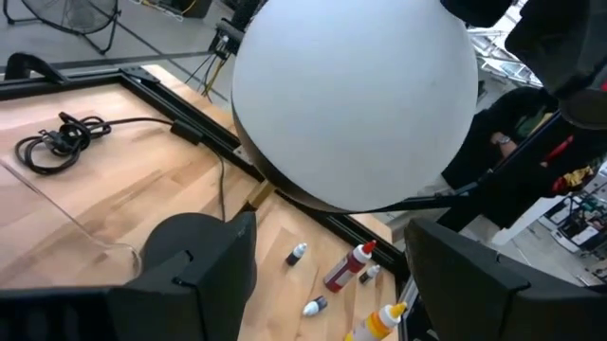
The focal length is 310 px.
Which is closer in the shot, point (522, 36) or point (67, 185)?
point (522, 36)

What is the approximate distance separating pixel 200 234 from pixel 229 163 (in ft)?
0.803

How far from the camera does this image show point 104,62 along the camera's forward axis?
2.157 metres

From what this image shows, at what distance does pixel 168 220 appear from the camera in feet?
1.354

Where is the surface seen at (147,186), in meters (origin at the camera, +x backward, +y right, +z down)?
(-0.473, -0.246, 0.020)

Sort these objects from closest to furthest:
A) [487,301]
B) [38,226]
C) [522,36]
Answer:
1. [487,301]
2. [522,36]
3. [38,226]

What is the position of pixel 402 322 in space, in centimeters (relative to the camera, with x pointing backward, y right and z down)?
(-57.1, 18.1, 27.9)

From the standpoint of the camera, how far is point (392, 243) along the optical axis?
0.740m

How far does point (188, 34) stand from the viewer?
11.466 ft

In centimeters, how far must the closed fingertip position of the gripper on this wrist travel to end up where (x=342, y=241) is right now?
57.4

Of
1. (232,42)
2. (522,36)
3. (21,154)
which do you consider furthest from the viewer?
(232,42)

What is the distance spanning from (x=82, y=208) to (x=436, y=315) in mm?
439

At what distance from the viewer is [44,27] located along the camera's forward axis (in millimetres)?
2053

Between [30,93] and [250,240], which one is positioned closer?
[250,240]

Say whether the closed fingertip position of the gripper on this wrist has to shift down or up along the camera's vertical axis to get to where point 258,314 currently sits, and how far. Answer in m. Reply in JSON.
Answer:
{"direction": "down", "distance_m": 0.171}

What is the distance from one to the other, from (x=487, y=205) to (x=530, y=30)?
0.486m

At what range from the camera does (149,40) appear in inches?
110.20

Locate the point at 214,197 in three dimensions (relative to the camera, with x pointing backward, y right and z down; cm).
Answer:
(-54.2, -16.1, 4.2)

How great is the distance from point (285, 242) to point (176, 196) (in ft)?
0.668

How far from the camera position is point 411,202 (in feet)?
1.986

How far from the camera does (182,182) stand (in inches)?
20.55

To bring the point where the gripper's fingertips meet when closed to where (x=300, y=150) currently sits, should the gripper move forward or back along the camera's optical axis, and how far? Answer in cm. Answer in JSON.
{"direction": "forward", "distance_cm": 12.6}

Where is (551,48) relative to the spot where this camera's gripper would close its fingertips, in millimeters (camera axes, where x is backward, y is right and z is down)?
(-40, 111, -81)

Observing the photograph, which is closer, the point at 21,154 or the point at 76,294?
the point at 76,294

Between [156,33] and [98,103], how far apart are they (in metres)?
2.955

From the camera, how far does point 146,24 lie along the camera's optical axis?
9.937 feet

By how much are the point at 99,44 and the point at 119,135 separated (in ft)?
7.656
